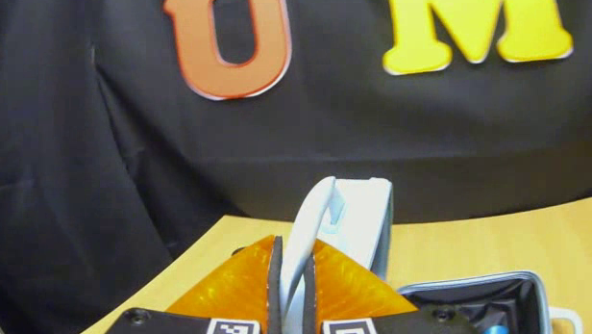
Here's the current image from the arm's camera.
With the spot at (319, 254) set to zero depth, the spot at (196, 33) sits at 0.405 metres.
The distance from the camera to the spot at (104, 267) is 0.715 metres.
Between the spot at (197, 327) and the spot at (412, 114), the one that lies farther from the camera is the spot at (412, 114).
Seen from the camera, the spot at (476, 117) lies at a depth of 0.427 metres.
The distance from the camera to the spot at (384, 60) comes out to 0.439 metres.
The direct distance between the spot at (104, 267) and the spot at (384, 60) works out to 0.918 metres.
